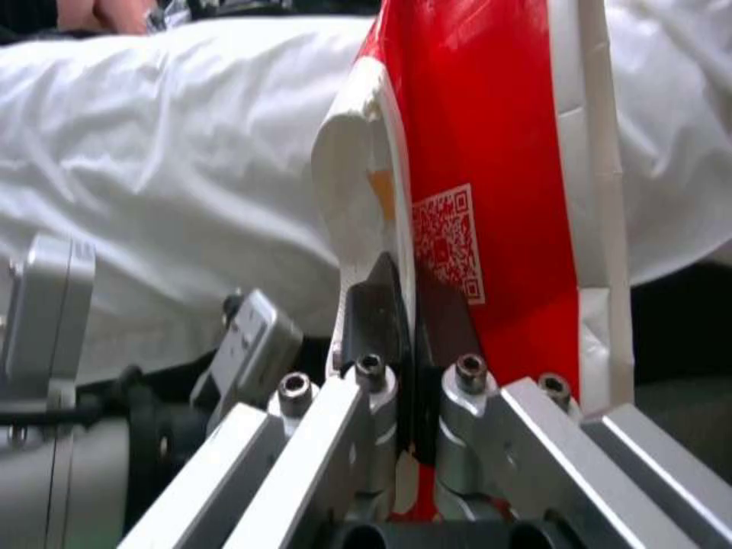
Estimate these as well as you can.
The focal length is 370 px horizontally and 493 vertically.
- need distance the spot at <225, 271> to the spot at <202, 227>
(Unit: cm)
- roughly 4.0 cm
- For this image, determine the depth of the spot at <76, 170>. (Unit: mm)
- The camera is 361 mm from the spot at <76, 170>.
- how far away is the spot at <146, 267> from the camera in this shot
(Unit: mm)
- Close to 387 mm.
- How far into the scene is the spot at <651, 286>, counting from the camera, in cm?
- It's 43.8 cm away.
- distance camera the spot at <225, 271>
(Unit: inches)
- Estimated at 15.0 in.
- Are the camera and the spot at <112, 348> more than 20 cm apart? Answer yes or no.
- Yes.
